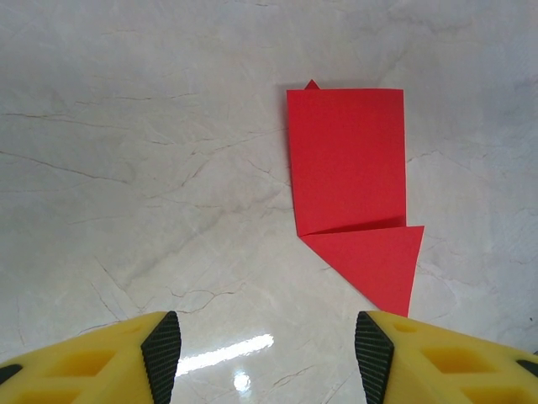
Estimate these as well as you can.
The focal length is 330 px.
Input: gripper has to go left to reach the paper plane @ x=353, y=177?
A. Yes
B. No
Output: B
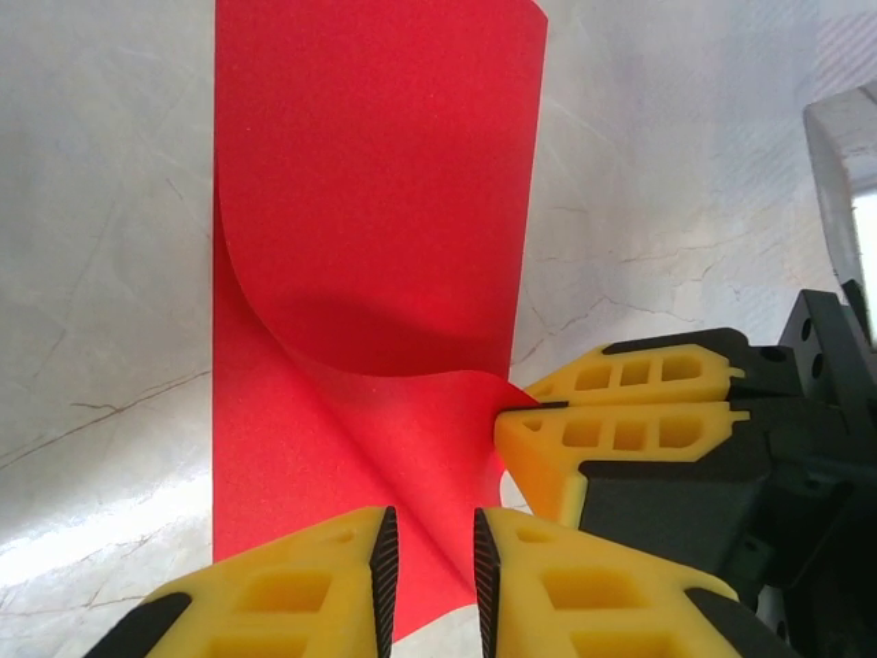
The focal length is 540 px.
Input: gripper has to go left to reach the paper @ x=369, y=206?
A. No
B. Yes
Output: B
